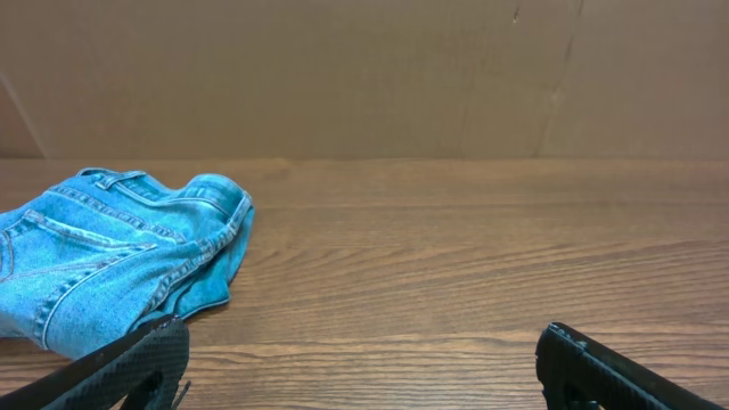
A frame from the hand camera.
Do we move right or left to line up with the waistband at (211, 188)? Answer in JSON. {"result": "left"}
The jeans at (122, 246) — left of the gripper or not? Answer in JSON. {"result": true}
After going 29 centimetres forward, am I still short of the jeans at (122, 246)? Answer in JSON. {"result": false}
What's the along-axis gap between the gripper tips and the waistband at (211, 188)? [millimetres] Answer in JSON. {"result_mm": 265}
